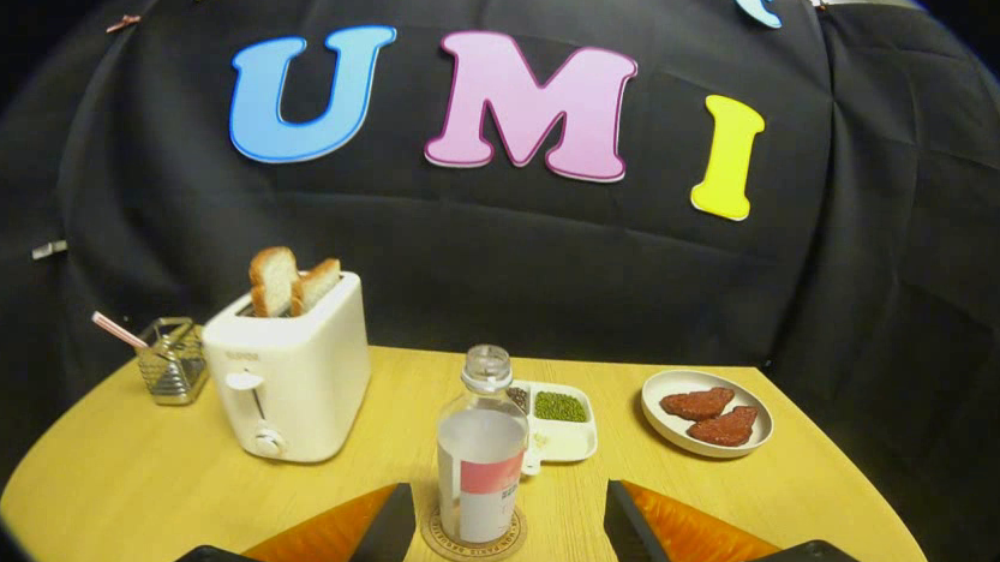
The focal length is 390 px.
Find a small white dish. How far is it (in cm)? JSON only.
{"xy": [665, 383], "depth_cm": 54.0}
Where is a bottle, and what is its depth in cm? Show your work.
Pixel: (484, 423)
Edge pixels: (438, 444), (526, 444)
Apparent size = 526 - 438 = 88 px
Actual size ≈ 5.2 cm
Depth = focal length × actual size / apparent size = 390 × 5.2 / 88 = 23.0 cm
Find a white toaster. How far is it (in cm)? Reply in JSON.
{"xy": [286, 359], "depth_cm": 28.0}
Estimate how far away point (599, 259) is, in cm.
70.1
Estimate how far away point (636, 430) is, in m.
0.455
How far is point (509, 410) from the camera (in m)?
0.223
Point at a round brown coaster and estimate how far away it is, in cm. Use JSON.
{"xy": [478, 555], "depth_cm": 26.0}
